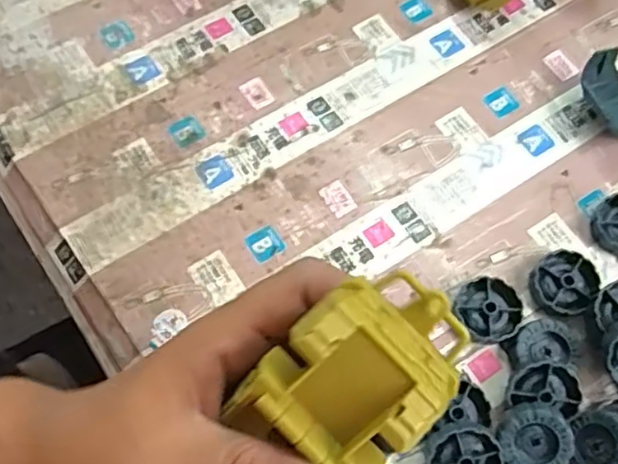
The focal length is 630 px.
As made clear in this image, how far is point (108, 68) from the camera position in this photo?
1.469ft

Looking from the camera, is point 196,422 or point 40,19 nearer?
point 196,422

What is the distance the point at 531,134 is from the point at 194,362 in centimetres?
29.9

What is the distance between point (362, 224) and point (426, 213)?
4.2 cm

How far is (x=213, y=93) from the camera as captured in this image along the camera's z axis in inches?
17.26

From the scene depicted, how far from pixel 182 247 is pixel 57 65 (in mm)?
166

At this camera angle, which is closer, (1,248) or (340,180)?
(340,180)

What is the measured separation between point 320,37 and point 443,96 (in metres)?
0.097

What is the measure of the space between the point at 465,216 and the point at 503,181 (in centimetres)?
3.6

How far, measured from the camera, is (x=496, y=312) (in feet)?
1.192

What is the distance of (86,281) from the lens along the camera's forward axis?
381mm

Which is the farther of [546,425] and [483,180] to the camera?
[483,180]

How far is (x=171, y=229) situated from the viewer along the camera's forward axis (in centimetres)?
39.3

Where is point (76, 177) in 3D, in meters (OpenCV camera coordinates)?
(-0.148, -0.034, 0.409)

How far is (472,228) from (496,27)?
16.4 cm

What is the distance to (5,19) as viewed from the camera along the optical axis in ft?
1.522

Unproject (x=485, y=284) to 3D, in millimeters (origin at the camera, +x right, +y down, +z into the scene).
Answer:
(105, 32, 370)

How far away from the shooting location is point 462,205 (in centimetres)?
40.4

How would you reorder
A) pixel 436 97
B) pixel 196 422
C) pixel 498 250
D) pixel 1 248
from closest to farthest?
pixel 196 422
pixel 498 250
pixel 436 97
pixel 1 248

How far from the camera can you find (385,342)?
20.1 centimetres

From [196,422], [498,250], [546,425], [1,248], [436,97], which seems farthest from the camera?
[1,248]

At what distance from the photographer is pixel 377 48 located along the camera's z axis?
18.07 inches

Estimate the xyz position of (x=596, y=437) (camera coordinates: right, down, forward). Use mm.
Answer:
(155, 110, 328)
